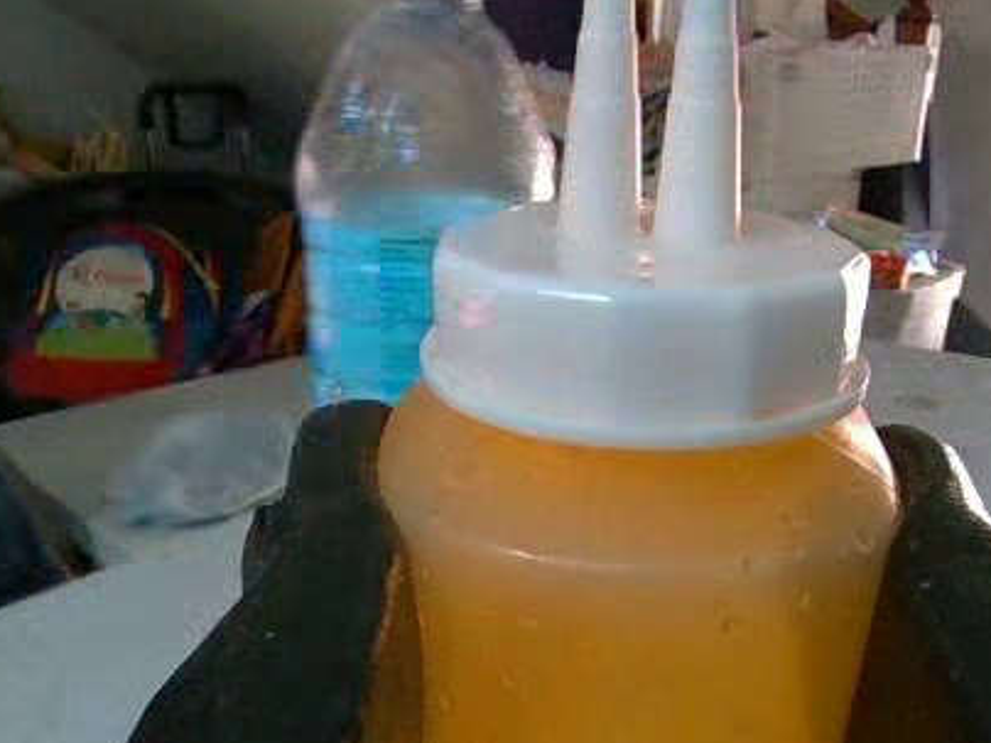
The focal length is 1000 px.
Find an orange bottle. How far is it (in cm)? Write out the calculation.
Position in the image: (638, 476)
Endpoints: (400, 529), (891, 481)
Size in pixels = sqrt((891 - 400)^2 + (529 - 481)^2) = 493 px
True size ≈ 3.6 cm
Distance = focal length * true size / size in pixels = 1000 * 3.6 / 493 = 7.3 cm
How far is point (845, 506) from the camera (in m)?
0.069
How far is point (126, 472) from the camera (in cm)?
101.4
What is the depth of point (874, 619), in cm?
7.4
